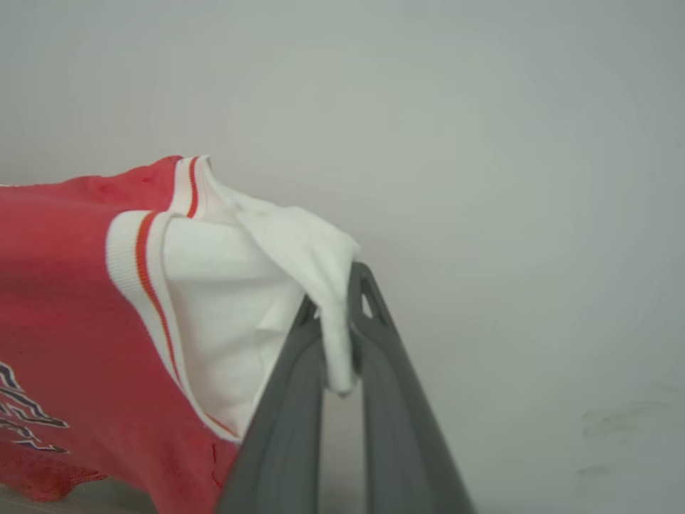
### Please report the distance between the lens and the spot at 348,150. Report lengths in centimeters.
That's 26.6 cm.

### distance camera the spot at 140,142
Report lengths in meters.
The camera is 0.264 m from the spot at 140,142.

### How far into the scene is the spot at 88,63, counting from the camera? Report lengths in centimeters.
It's about 23.9 cm away.

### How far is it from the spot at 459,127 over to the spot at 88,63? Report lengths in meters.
Just about 0.272 m.

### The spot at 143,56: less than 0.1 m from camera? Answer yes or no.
No

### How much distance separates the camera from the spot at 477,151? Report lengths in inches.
10.3 in from the camera.

